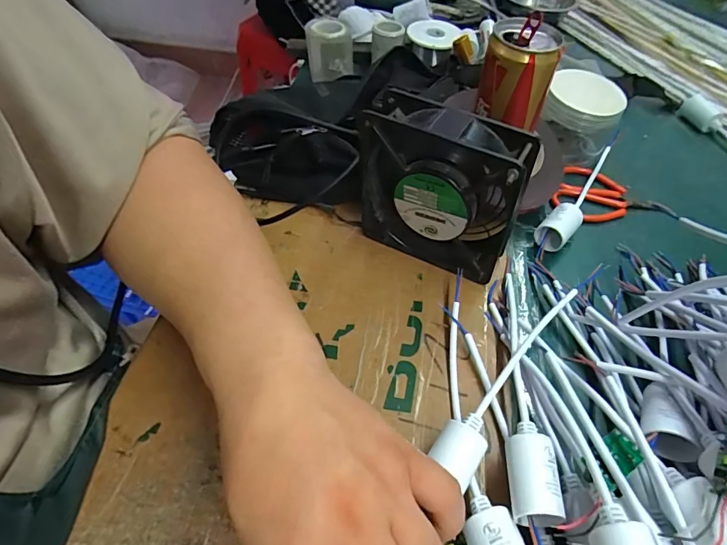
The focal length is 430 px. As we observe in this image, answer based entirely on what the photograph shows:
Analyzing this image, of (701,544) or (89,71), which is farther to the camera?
(89,71)

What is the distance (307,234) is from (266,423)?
0.689 feet

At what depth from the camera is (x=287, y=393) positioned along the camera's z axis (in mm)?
210

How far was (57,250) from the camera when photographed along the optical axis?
0.267m

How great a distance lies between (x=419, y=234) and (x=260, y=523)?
9.08 inches

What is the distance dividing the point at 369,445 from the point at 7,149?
0.205m

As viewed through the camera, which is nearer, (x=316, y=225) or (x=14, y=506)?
(x=14, y=506)

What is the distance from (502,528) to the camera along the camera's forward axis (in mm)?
209

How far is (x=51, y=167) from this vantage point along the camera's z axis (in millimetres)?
239

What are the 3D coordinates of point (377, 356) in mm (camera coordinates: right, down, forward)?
(12, 61, 309)

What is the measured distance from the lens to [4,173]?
210 millimetres

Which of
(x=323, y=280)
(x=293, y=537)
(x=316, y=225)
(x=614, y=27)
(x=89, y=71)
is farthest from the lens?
(x=614, y=27)

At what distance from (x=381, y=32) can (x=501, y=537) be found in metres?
0.516

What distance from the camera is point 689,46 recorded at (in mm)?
609

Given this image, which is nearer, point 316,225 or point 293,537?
point 293,537

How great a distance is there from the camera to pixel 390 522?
0.588ft

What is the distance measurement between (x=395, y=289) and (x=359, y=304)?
0.032 meters

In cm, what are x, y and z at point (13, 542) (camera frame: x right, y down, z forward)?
(-15.5, 12.2, 21.0)

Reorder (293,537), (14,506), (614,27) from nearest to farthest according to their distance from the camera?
1. (293,537)
2. (14,506)
3. (614,27)

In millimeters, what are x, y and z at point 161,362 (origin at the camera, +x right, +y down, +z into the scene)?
(-134, 62, 307)

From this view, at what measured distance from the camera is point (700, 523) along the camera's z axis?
0.174 m

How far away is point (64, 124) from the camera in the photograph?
0.239m

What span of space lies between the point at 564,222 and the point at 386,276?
0.165 metres
